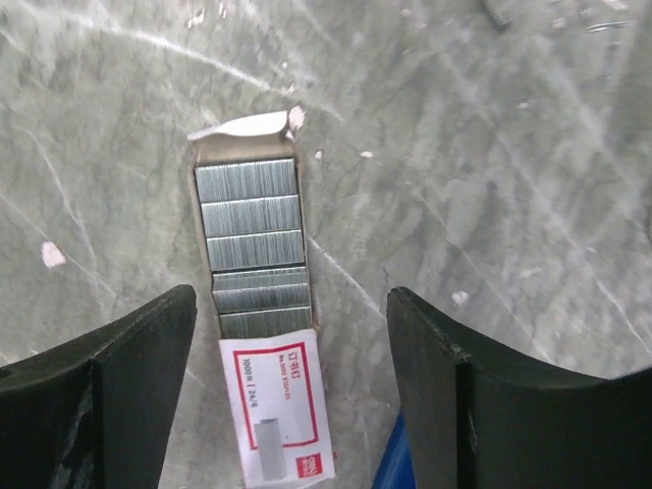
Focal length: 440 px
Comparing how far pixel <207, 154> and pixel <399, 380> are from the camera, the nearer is pixel <399, 380>.
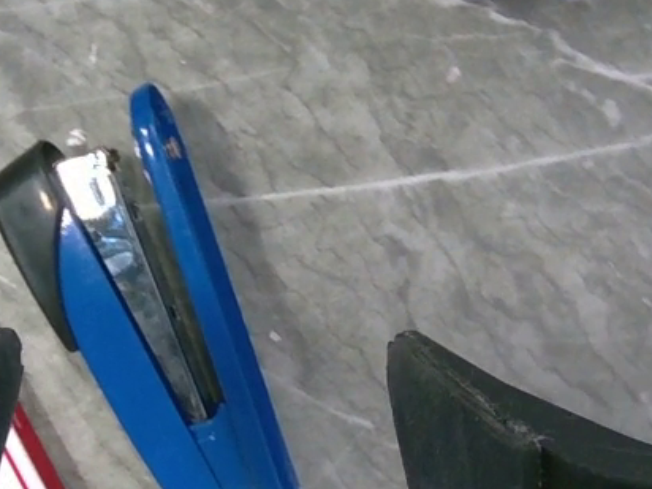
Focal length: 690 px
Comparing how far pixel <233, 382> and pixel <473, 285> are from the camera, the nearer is pixel <233, 382>.
